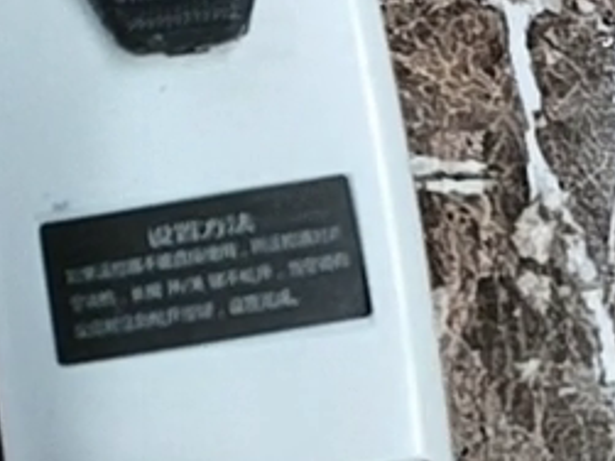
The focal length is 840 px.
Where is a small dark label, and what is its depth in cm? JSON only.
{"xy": [256, 261], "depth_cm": 9.5}
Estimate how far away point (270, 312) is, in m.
0.095
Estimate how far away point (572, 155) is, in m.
0.203
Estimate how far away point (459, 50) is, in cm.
21.3
